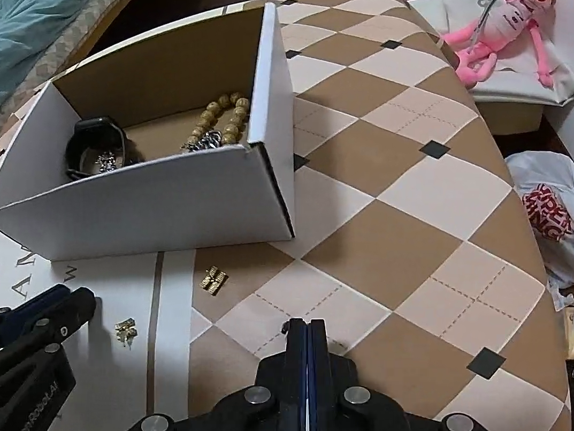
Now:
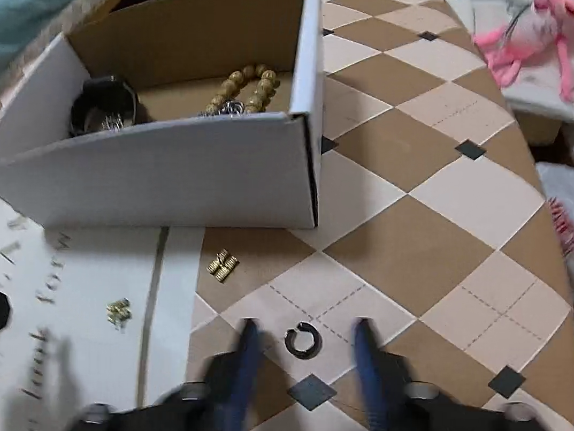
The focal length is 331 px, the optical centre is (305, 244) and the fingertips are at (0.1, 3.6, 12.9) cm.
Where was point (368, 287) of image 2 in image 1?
[344, 287]
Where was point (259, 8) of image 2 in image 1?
[227, 41]
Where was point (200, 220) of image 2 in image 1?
[189, 243]
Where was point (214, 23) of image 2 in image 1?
[187, 60]
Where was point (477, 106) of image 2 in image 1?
[440, 106]
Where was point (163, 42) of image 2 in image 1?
[143, 81]
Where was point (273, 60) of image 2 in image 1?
[244, 89]
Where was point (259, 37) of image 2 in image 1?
[230, 68]
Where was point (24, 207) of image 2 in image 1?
[32, 244]
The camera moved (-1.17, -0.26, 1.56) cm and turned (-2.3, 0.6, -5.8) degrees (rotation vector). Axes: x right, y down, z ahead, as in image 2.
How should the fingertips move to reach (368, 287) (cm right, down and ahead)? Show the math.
Same point in image 1: (344, 287)
Lens distortion: small
With the camera's turn undone = (344, 287) rotated by (2.3, -0.6, 5.8) degrees = (336, 277)
Disparity in x = 336 - 368 = -32 px
Pixels from centre = 336 - 305 = 31 px
Depth = (focal length · move right - pixels from centre · move ahead) / disparity = (331 · (-1.17) - 31 · 1.56) / (-32) = (-387.27 - 48.36) / (-32) = -435.63 / (-32) = 13.6 cm
Right of the camera = (x - centre x) · depth / focal length = (368 - 305) · 13.6 / 331 = 2.6 cm
Down from the camera = (y - centre y) · depth / focal length = (287 - 244) · 13.6 / 331 = 1.8 cm
From the fingertips = (right, down, depth) - fingertips = (2.6, 1.8, 13.6) - (0.1, 3.6, 12.9) = (2.5, -1.8, 0.7) cm
Between the fingers? maybe
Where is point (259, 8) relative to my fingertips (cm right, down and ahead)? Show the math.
Same point in image 1: (227, 41)
Lens distortion: too large to triangulate
Depth by eye ≈ 15.3 cm
Right of the camera ≈ -2.6 cm
Down from the camera ≈ -13.5 cm
From the fingertips = (right, down, depth) - fingertips = (-2.6, -13.5, 15.3) - (0.1, 3.6, 12.9) = (-2.7, -17.1, 2.4) cm
Between the fingers? no
